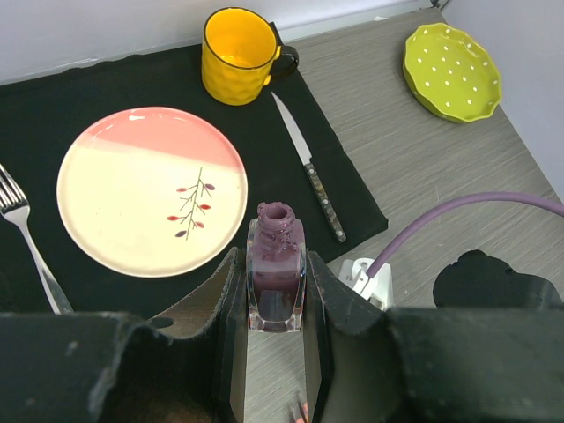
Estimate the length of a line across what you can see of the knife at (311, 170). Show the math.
True span ≈ 22.0 cm
Edge pixels: (280, 98), (343, 241)
Apparent span = sqrt((343 - 280)^2 + (241 - 98)^2) = 156 px
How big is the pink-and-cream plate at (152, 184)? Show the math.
True span ≈ 20.9 cm
Edge pixels: (57, 192), (247, 192)
Apparent span = 247 - 57 = 190 px
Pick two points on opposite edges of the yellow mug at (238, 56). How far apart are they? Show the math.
True span ≈ 11.2 cm
Edge pixels: (206, 89), (270, 25)
Apparent span = sqrt((270 - 206)^2 + (89 - 25)^2) = 91 px
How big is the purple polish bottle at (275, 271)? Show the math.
True span ≈ 4.8 cm
Edge pixels: (275, 203), (275, 331)
Apparent span = 331 - 203 = 128 px
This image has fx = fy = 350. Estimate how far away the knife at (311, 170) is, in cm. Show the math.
Distance = focal length * true span / apparent span = 350 * 22.0 / 156 = 49.4 cm
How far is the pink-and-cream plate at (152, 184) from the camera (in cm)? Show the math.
Distance = focal length * true span / apparent span = 350 * 20.9 / 190 = 38.5 cm
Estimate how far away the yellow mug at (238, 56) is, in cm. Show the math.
Distance = focal length * true span / apparent span = 350 * 11.2 / 91 = 43.1 cm
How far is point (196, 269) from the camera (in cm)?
39.4
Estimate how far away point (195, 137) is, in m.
0.436
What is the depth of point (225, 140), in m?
0.439
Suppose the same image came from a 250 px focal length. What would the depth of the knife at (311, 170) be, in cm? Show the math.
Distance = focal length * true span / apparent span = 250 * 22.0 / 156 = 35.3 cm
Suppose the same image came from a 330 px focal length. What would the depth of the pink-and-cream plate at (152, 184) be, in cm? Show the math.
Distance = focal length * true span / apparent span = 330 * 20.9 / 190 = 36.3 cm
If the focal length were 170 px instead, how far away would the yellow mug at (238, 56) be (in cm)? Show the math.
Distance = focal length * true span / apparent span = 170 * 11.2 / 91 = 20.9 cm
